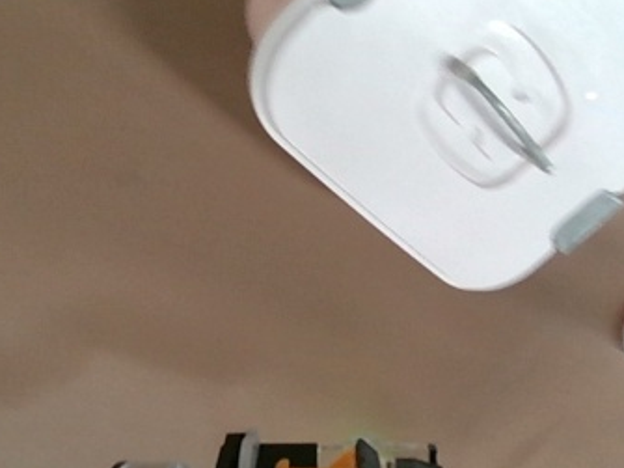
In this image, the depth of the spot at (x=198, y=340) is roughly 76.8 centimeters.
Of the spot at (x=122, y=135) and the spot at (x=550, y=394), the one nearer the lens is the spot at (x=122, y=135).
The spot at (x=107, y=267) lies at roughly 68.2 centimeters from the camera.
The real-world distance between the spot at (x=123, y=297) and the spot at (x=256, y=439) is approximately 58.9 centimeters.
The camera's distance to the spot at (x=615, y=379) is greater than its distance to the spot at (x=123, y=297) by 35.3 centimeters.
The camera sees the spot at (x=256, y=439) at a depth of 14.4 centimeters.
